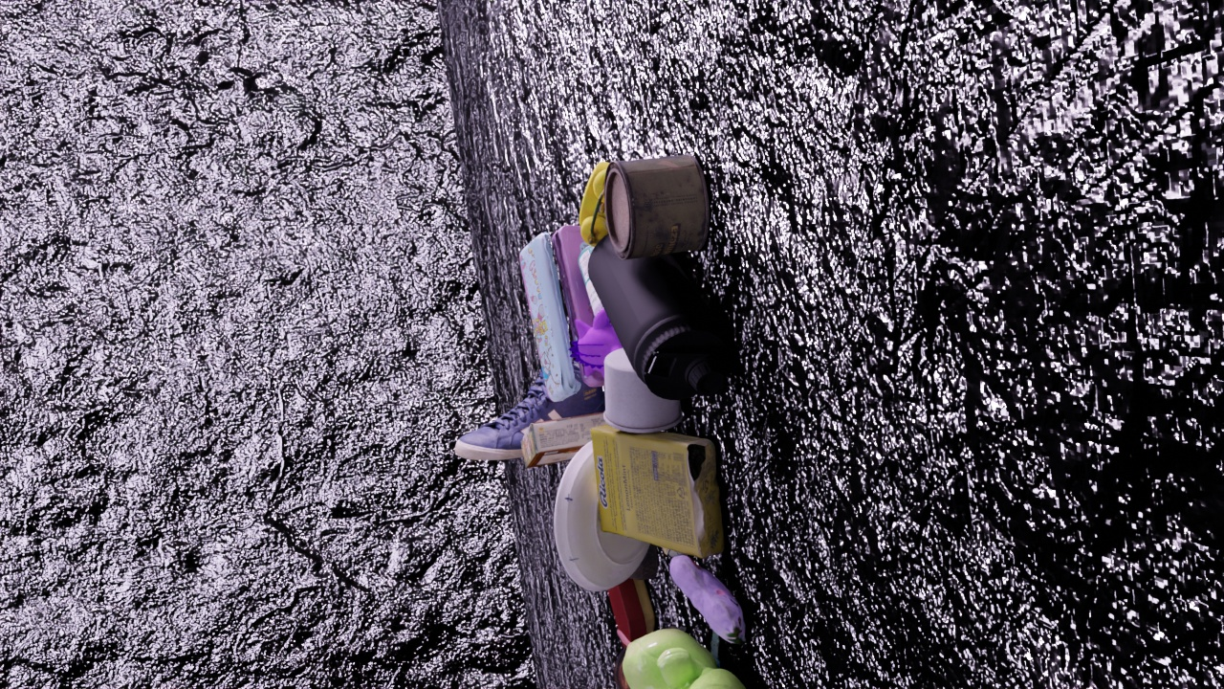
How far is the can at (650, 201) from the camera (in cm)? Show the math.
Edges: (604, 207), (710, 207)
Real span across the view ≈ 9.7 cm
Span in the image = 710 - 604 = 106 px
Focal length ≈ 880 px
Distance from the camera = focal length × real span / span in the image = 880 × 9.7 / 106 = 80.5 cm
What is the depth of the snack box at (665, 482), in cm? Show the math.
Edges: (597, 491), (719, 491)
Real span across the view ≈ 12.8 cm
Span in the image = 719 - 597 = 122 px
Distance from the camera = focal length × real span / span in the image = 880 × 12.8 / 122 = 92.3 cm
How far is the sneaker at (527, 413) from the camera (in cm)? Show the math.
Edges: (458, 456), (587, 386)
Real span across the view ≈ 20.8 cm
Span in the image = √((587 - 458)² + (456 - 386)²) = 147 px
Distance from the camera = focal length × real span / span in the image = 880 × 20.8 / 147 = 124.5 cm
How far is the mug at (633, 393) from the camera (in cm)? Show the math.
Edges: (605, 357), (677, 424)
Real span across the view ≈ 10.6 cm
Span in the image = √((677 - 605)² + (424 - 357)²) = 98 px
Distance from the camera = focal length × real span / span in the image = 880 × 10.6 / 98 = 95.2 cm
